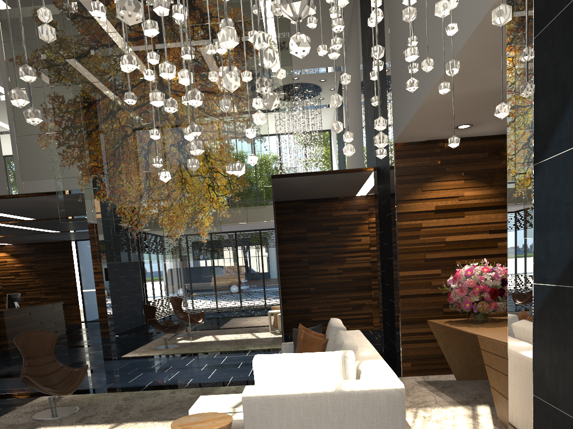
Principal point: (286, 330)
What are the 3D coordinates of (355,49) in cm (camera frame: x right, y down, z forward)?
(96, -394, 677)

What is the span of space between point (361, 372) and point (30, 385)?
3.52 metres

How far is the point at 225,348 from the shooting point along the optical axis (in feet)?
24.4

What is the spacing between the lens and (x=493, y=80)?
12.4 feet

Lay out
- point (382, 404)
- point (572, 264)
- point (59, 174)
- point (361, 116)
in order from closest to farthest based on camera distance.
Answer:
point (572, 264)
point (382, 404)
point (59, 174)
point (361, 116)

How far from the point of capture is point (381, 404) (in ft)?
9.90

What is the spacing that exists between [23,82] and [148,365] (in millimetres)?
4118

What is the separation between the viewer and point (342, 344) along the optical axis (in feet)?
12.4

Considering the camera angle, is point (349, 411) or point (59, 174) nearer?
point (349, 411)

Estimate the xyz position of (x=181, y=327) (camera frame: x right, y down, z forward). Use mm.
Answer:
(-1610, -40, 7405)

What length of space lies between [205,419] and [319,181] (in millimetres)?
5711

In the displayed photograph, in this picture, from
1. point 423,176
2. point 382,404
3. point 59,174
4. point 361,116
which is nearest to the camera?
point 382,404

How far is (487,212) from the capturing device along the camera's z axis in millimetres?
5673

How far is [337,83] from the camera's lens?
6.84 meters

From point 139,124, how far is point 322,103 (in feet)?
8.45

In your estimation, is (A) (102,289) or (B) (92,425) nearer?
(B) (92,425)

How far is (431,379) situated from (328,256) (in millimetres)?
4851

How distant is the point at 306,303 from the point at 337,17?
8945 millimetres

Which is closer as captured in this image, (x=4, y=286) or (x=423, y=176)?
(x=423, y=176)

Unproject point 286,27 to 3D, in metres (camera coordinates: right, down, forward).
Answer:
(0.00, -3.72, 5.91)

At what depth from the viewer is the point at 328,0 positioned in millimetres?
1685

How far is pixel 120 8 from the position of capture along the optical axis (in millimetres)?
742

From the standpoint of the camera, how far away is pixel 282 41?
5.93 metres
